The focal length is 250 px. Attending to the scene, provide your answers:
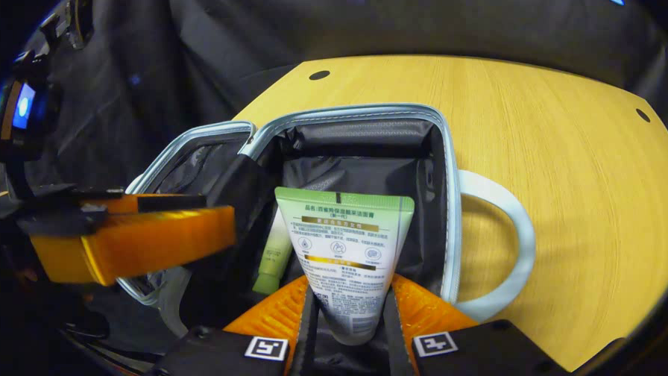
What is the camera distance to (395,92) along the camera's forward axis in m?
0.42

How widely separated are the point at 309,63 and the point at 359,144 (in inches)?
19.53

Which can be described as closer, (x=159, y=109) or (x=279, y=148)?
(x=279, y=148)

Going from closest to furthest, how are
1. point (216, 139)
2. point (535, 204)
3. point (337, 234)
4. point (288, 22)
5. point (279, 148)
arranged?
point (337, 234), point (535, 204), point (279, 148), point (216, 139), point (288, 22)

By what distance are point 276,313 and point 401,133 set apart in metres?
0.25

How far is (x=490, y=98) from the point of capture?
34.4 cm

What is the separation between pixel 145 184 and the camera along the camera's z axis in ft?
1.21

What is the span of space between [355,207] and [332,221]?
1.2 cm

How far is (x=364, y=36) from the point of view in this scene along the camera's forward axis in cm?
49.7

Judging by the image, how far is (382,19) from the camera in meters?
0.43

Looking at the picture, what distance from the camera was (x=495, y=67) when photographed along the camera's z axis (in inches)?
15.71

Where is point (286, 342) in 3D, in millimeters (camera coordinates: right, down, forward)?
(-19, 65, 70)

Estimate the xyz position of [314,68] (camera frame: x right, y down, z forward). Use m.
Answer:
(-0.058, -0.378, 0.586)

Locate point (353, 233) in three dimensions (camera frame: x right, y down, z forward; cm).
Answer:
(0.7, 2.0, 9.2)

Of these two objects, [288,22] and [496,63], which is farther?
[288,22]

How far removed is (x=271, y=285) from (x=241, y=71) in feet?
2.63

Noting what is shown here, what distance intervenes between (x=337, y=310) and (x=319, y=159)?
0.26 metres

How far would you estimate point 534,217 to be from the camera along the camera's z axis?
20.9 cm

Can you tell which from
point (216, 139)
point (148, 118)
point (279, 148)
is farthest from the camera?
point (148, 118)

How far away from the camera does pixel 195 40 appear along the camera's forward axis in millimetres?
595

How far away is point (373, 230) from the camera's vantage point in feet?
0.29

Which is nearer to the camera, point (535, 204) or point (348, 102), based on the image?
point (535, 204)

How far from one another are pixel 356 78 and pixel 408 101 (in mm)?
167
